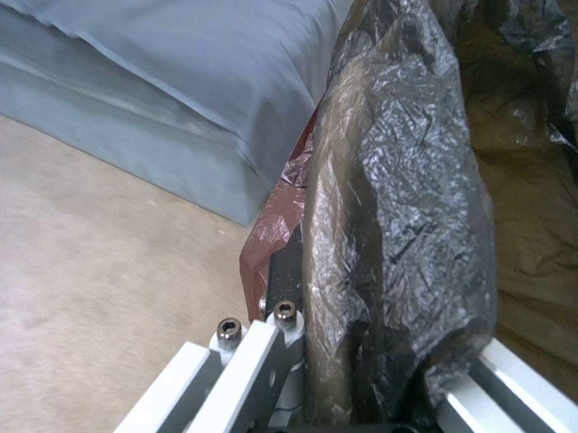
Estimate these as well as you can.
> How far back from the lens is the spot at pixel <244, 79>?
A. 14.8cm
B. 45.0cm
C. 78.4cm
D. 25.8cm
B
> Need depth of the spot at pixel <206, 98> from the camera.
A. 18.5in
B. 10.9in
A
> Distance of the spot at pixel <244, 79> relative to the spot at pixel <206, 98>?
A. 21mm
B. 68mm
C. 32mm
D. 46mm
B
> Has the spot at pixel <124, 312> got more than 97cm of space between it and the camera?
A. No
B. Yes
A
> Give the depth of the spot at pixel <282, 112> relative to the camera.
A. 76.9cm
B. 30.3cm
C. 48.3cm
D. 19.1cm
C
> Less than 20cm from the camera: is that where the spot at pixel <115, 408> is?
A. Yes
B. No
B
